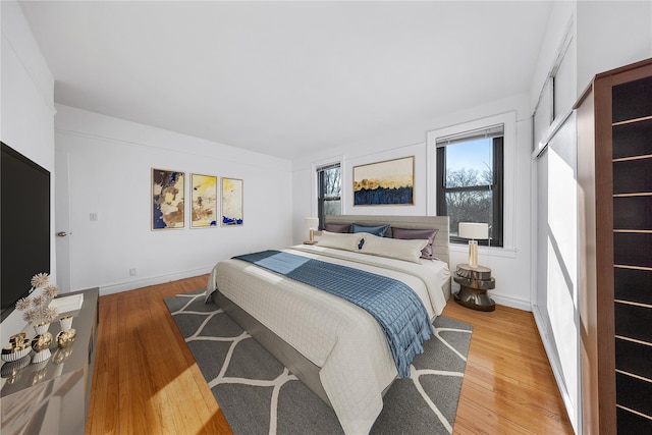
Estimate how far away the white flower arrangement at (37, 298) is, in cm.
129.5
